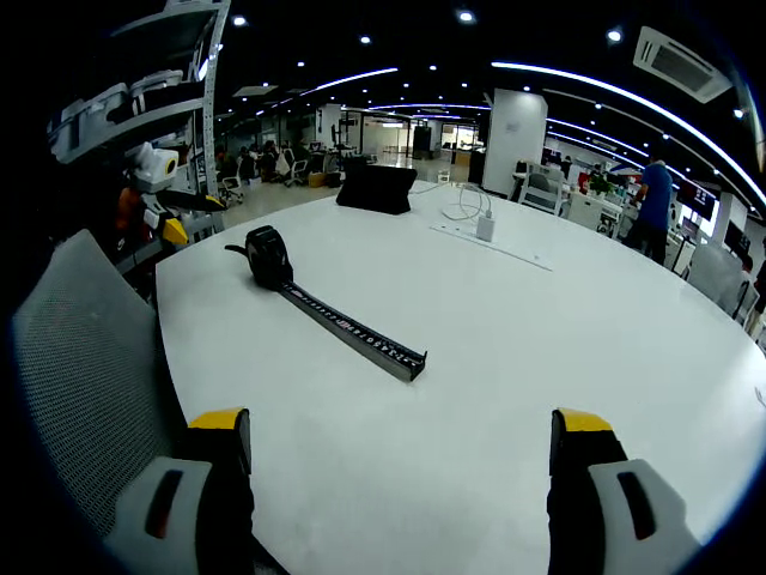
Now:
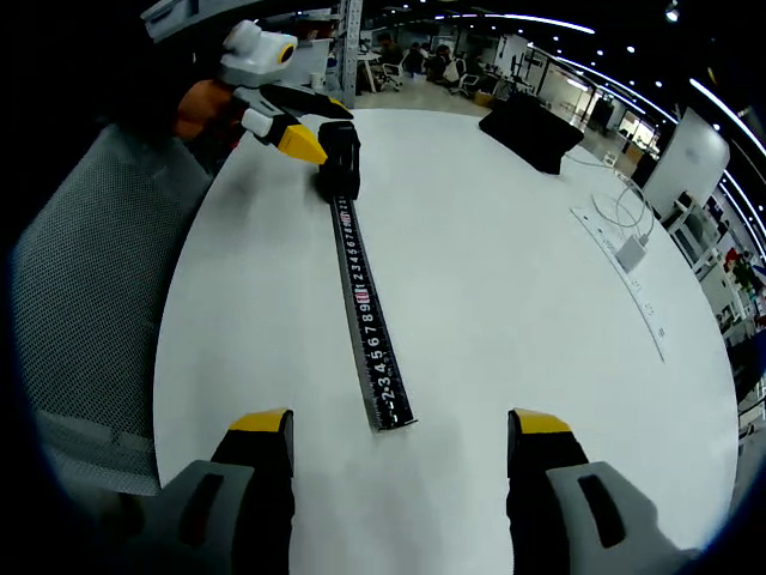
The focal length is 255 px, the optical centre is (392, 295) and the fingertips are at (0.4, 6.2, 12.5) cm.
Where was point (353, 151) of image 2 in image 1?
[282, 245]
